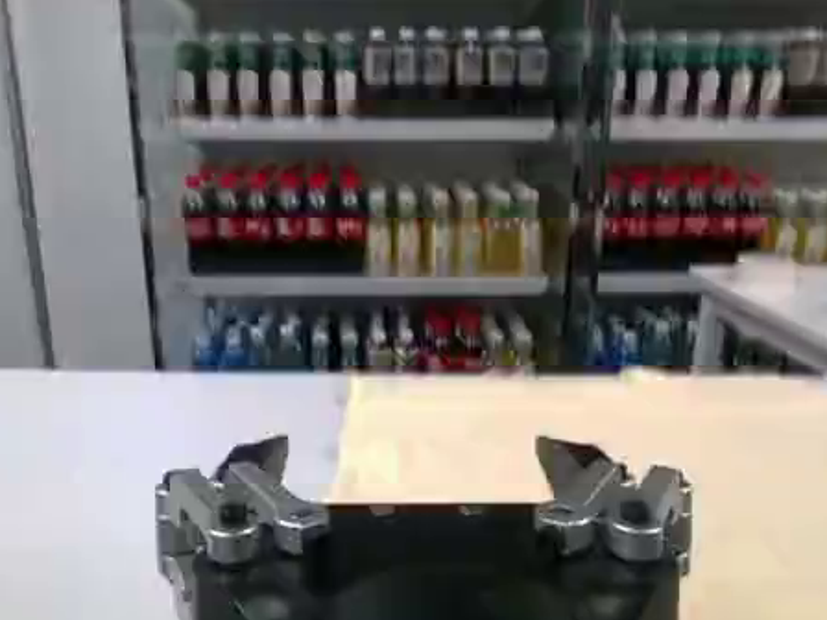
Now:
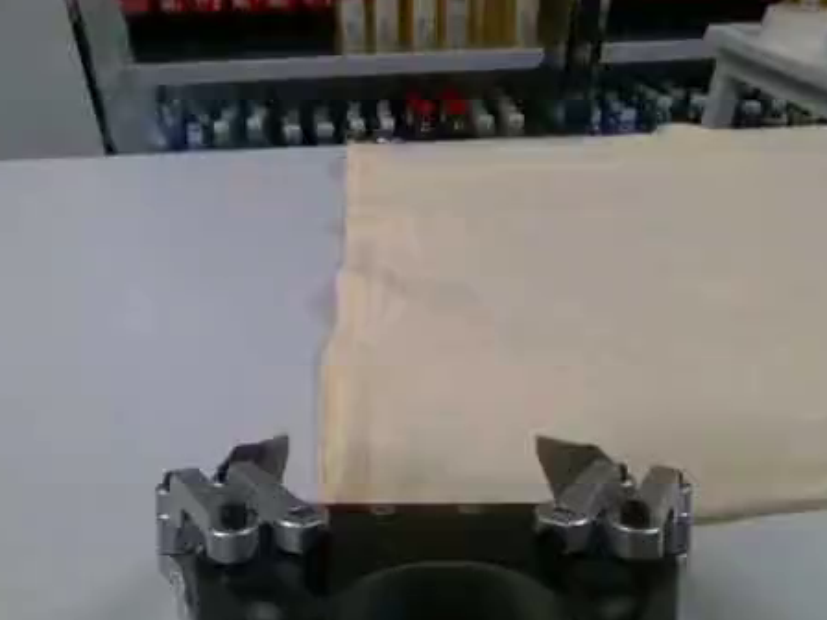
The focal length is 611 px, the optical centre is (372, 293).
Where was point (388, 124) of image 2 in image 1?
[407, 336]
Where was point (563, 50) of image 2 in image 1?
[564, 281]
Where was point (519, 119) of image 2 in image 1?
[527, 337]
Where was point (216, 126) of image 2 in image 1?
[253, 331]
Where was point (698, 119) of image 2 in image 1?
[693, 345]
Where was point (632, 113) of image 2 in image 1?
[633, 335]
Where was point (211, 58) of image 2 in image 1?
[255, 275]
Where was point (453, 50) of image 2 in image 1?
[467, 277]
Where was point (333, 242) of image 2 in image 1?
[329, 466]
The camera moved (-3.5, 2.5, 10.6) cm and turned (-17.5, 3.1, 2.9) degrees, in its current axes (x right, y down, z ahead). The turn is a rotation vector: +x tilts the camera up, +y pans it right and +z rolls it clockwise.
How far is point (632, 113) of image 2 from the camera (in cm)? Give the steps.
Match in image 1: (633, 335)
Lens distortion: small
Corrected for the turn = (633, 335) rotated by (17.5, -3.1, -2.9) degrees = (599, 134)
Parallax in x = 599 - 632 = -33 px
Pixels from centre = 599 - 372 = 227 px
Depth = (focal length * move right - pixels from centre * move ahead) / parallax = (611 * (-3.5) - 227 * 10.6) / (-33) = (-2138.5 - 2406.2) / (-33) = -4544.7 / (-33) = 137.7 cm
